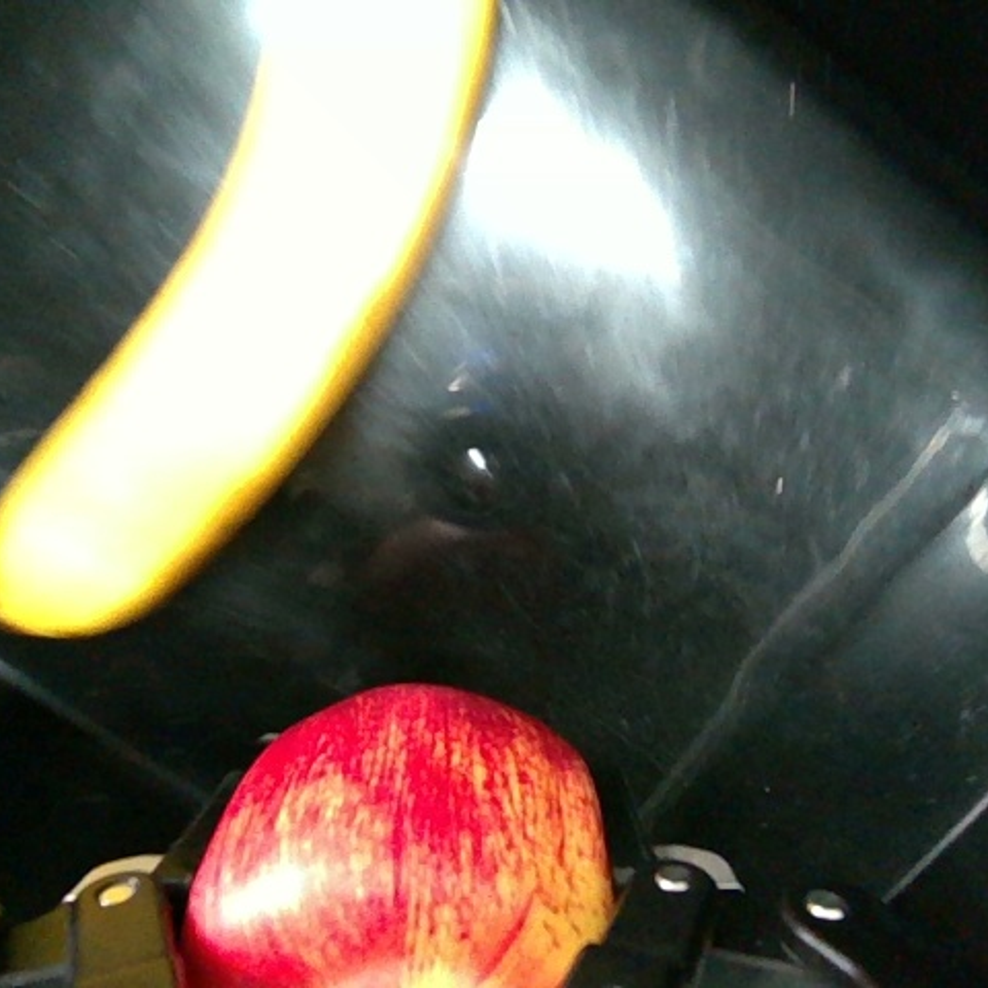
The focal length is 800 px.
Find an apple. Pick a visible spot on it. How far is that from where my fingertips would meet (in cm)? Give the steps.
Where the fingertips would meet: at (425, 804), depth ≈ 16.4 cm
Apple: at (408, 842), depth ≈ 10.7 cm
Forward = object depth − fingertip depth = 10.7 − 16.4 = -5.7 cm
Right of the fingertips ≈ 0.1 cm
Down from the fingertips ≈ -1.6 cm
Total distance = √(forward² + right² + down²) = √((-5.7)² + 0.1² + (-1.6)²) = 5.9 cm
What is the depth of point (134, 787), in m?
0.20
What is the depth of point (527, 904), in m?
0.10
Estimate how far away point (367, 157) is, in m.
0.13
